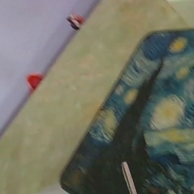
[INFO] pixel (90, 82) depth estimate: 53.4 centimetres
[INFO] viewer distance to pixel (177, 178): 19.8 centimetres
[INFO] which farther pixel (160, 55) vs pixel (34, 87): pixel (34, 87)
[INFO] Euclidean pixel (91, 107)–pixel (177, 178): 29.9 centimetres
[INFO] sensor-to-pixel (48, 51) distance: 76.4 centimetres
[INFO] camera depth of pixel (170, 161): 21.0 centimetres
